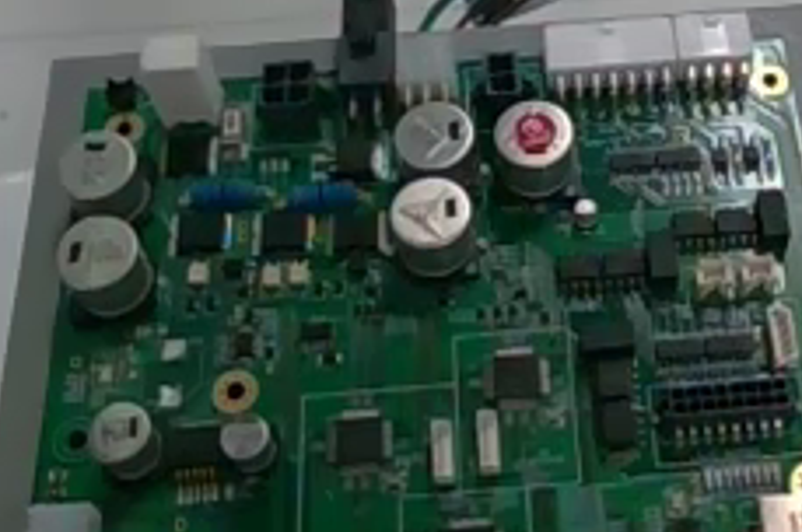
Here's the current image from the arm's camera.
I want to know how far the silver capacitor located at (534,148) is from the camera. Give it in cm. No need to be exact.
Answer:
Estimated at 31 centimetres.
